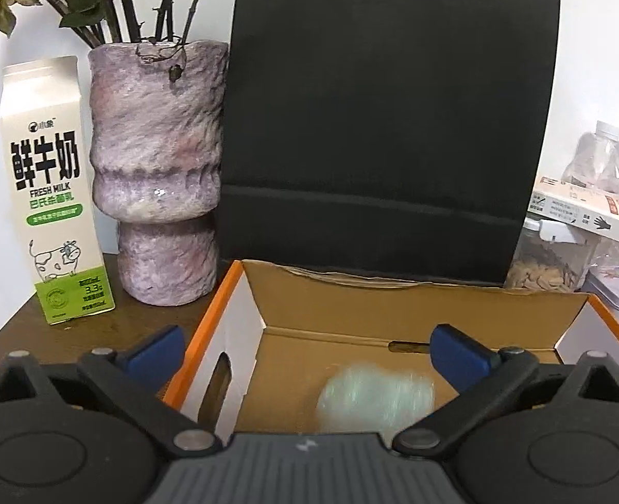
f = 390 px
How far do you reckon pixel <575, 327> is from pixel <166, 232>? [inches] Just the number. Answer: 15.5
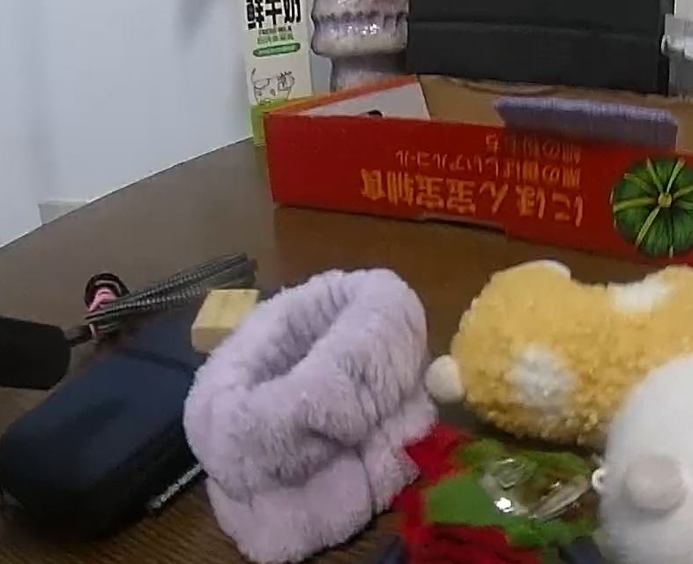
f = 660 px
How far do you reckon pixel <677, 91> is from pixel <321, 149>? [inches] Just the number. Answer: 13.2
